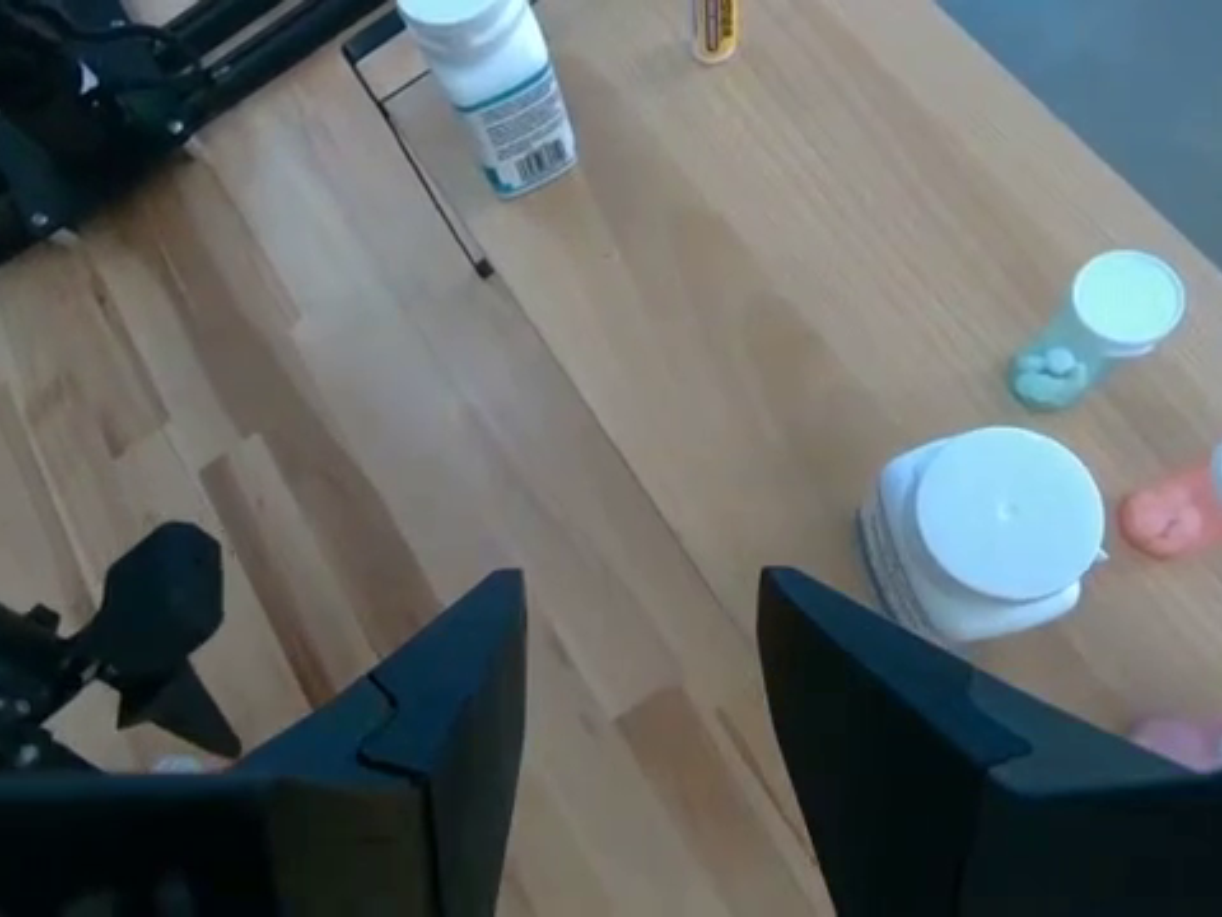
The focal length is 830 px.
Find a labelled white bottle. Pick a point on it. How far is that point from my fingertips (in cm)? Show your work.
Where the fingertips would meet: pixel (657, 601), depth: about 10.9 cm
Labelled white bottle: pixel (497, 87), depth: about 26.5 cm
Forward = object depth - fingertip depth = 26.5 - 10.9 = 15.6 cm
Right of the fingertips: about -3.6 cm
Down from the fingertips: about -13.9 cm
Distance = sqrt(forward^2 + right^2 + down^2) = sqrt(15.6^2 + (-3.6)^2 + (-13.9)^2) = 21.2 cm
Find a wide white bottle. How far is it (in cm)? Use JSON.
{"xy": [991, 531], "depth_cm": 18.0}
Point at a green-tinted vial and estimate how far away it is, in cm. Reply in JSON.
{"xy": [1098, 324], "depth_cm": 20.7}
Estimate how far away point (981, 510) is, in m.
0.181
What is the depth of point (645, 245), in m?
0.302
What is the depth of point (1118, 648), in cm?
24.2
